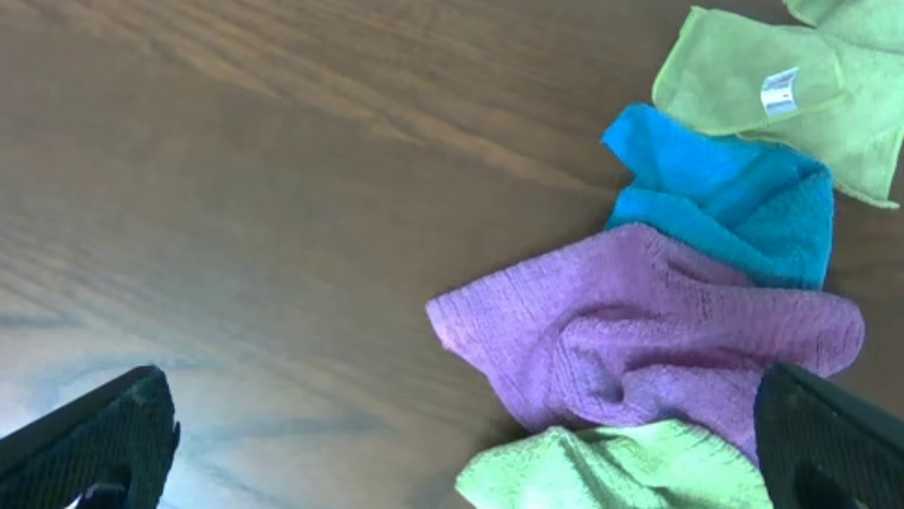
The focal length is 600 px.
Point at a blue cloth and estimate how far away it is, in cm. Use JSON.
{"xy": [730, 192], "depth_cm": 41.0}
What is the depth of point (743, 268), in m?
0.37
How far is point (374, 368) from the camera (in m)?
0.38
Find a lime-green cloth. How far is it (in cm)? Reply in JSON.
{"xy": [656, 474], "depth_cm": 32.9}
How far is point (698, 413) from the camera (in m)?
0.34
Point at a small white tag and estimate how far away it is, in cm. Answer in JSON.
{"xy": [780, 82], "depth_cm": 41.5}
